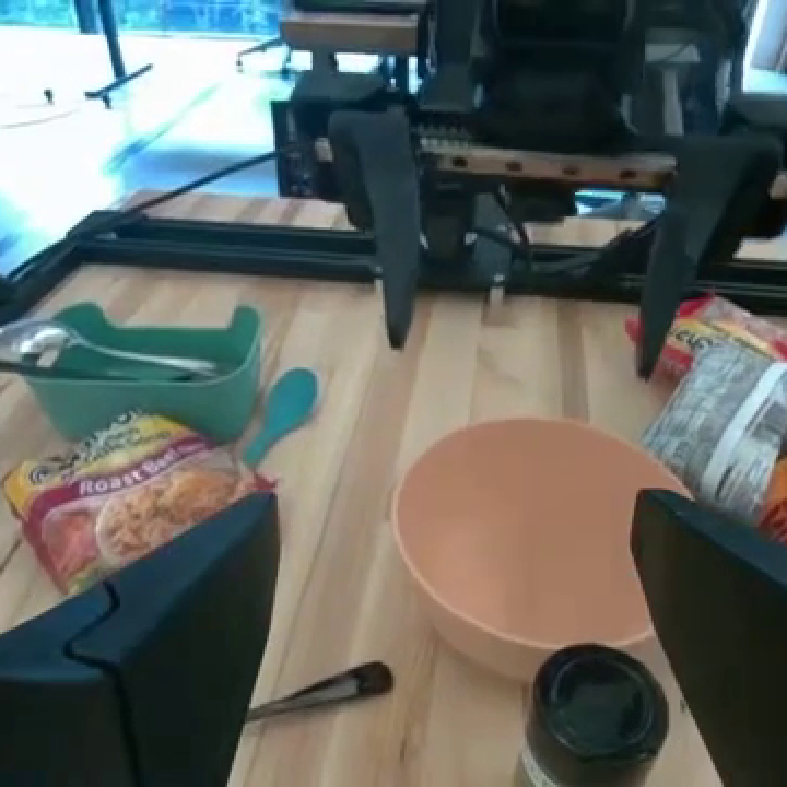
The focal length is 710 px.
- State whether the spice jar appears left or right of the gripper.
- Right
- In the wrist camera's image, what's the vertical gap between the spice jar and the gripper's pointing direction?
- Down: 0.120 m
- The teal container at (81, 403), left or right of the fingertips, and how much?
- Left: 0.222 m
- Could you tell me how far to the left or right the red ramen packet at (106, 499) is from the fingers?
- Left: 0.171 m
- How far ahead, along the approach direction, is the orange bowl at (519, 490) from the gripper fingers?
- 0.273 m
- What depth does the camera see the red ramen packet at (106, 499) at?
- 0.379 m
